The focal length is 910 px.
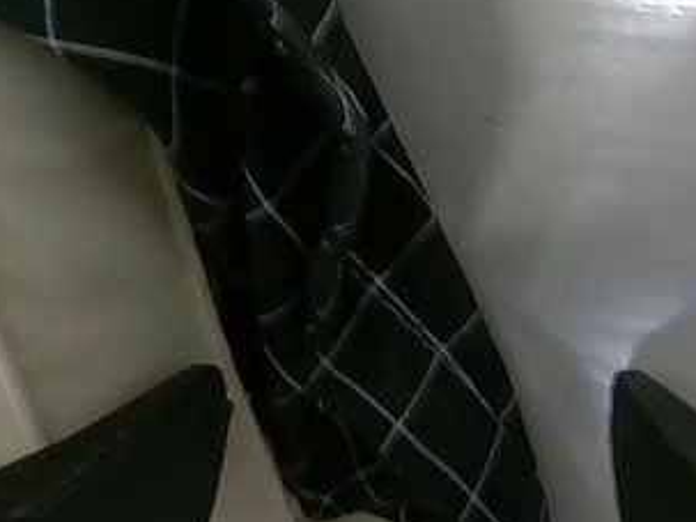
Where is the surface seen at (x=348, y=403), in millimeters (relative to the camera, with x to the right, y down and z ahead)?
(0, 25, 158)

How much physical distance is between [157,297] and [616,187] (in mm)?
73

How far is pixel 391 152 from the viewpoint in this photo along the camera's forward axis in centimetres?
14.5

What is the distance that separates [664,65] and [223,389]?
84mm

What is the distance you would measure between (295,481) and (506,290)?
0.06 metres

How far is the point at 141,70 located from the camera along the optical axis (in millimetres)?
133

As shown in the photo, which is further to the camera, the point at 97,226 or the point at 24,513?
the point at 97,226

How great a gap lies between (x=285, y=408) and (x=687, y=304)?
75 millimetres

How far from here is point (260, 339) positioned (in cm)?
16.1

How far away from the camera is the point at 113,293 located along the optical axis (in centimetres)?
14.0

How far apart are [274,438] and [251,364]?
0.02 meters

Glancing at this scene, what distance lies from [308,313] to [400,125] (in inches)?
1.38

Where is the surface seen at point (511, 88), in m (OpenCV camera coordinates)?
(0.025, -0.027, 0.137)

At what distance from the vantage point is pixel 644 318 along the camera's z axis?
138mm

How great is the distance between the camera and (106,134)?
13.9 cm

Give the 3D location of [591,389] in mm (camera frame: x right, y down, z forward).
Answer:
(41, 22, 148)

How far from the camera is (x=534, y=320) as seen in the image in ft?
0.49

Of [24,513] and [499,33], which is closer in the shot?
[24,513]

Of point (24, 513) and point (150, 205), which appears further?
point (150, 205)

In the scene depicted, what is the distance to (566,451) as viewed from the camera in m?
0.15

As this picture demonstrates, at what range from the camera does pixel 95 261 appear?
138 millimetres
